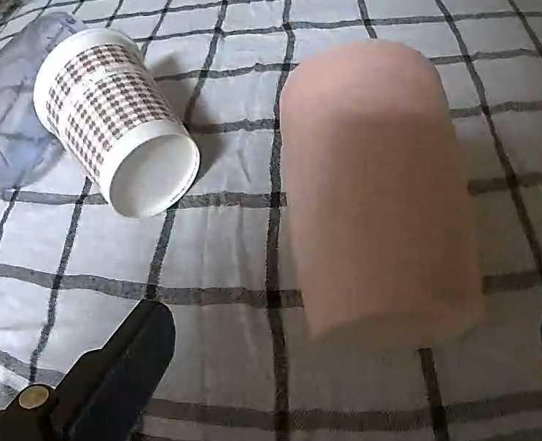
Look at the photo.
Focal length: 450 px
the depth at the point at (327, 246) in cm? No need to be exact.
14
For this image, determine the depth of the tablecloth located at (247, 30). Report lengths in cm. No need to be exact.
31
